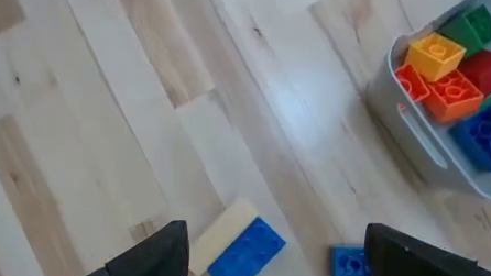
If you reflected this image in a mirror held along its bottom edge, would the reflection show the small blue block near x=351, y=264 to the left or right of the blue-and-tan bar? right
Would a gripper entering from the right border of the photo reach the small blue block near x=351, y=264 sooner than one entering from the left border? yes
